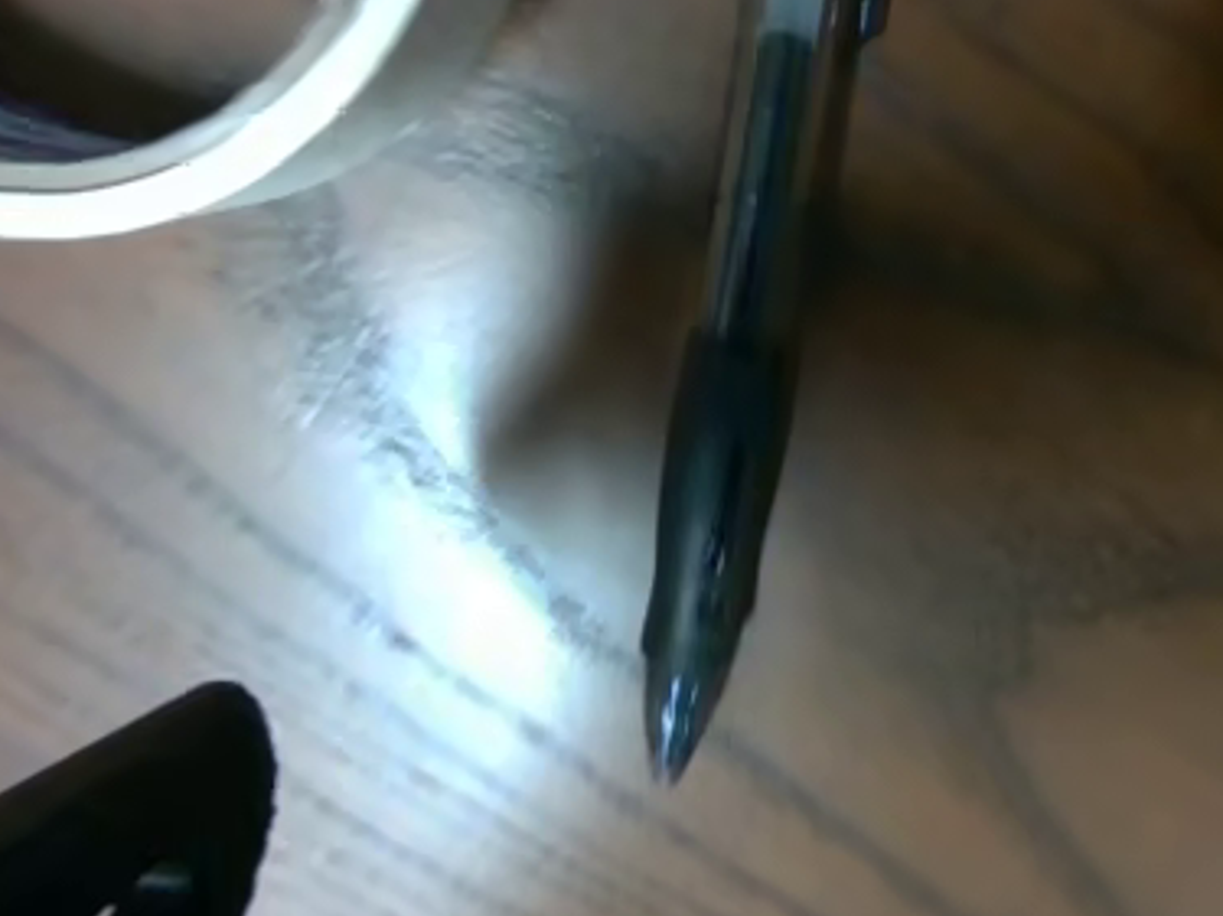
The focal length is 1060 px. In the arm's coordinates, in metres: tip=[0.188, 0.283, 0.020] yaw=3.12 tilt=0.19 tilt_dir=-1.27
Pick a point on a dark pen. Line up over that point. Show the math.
Dark pen: at (758, 288)
Spot straight below the gripper: (767, 606)
Gap right in the image ~ -0.001 m
Gap up in the image ~ 0.039 m
Image right, in the arm's axes = (cos(yaw), sin(yaw)) = (cos(3.12), sin(3.12)) = (-1.000, 0.022)
Image up, in the arm's axes = (-sin(yaw), cos(yaw)) = (-0.022, -1.000)
Move = gap right * image right + gap up * image up = -0.001 * (-1.000, 0.022) + 0.039 * (-0.022, -1.000) = (0.000, -0.039) m
Target = tip + move = (0.188, 0.283) + (0.000, -0.039) = (0.188, 0.244) m
Distance to move = sqrt(0.000**2 + (-0.039)**2) = 0.039 m
Already lined up (within 0.02 m)? 0.039 >= 0.02, so no
